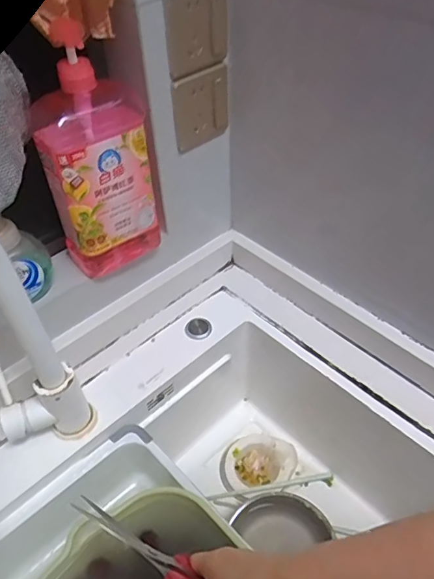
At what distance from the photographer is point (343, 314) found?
0.645m

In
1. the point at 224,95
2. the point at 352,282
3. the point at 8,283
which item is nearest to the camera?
the point at 8,283

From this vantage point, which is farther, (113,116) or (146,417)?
(146,417)

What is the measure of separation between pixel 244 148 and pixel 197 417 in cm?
45.9

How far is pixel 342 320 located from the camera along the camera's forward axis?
65.3 centimetres

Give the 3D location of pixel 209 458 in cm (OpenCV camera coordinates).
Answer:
(-1.2, 27.9, 77.2)

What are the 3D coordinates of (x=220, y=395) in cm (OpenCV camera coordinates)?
(0.6, 19.0, 83.5)

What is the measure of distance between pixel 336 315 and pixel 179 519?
1.089 feet

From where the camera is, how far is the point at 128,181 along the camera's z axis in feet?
1.778

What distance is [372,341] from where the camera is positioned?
628 millimetres

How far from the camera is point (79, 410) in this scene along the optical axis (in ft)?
1.853

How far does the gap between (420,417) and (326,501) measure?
20.1cm

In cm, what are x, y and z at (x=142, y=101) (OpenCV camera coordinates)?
(-8.4, -21.2, 52.7)

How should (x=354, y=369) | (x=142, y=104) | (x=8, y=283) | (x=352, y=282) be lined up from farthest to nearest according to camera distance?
1. (x=352, y=282)
2. (x=354, y=369)
3. (x=142, y=104)
4. (x=8, y=283)

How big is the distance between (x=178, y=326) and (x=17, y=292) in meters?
0.298

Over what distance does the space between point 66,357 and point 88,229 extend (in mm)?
200

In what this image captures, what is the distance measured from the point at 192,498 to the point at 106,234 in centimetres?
32.6

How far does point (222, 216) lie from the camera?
0.769 meters

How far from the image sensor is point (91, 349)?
2.179ft

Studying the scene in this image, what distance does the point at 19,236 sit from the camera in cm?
53.1

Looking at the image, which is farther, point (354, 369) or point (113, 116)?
point (354, 369)

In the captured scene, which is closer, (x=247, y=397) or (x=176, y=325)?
(x=176, y=325)

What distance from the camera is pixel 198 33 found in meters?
0.520
